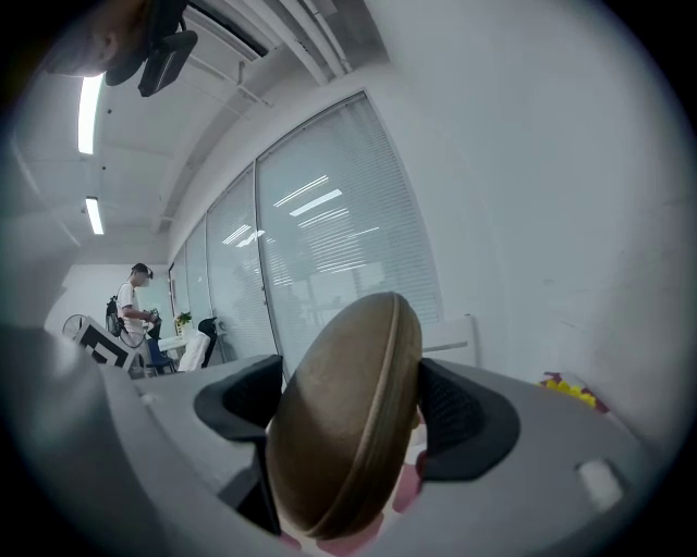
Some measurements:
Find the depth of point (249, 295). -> Approximately 47.8 in.
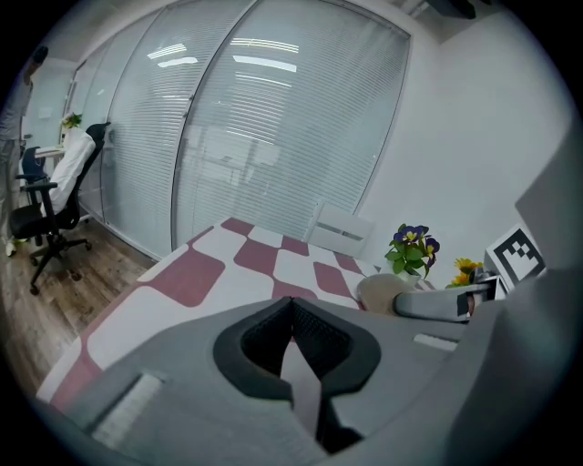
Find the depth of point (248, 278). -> Approximately 7.5 in.
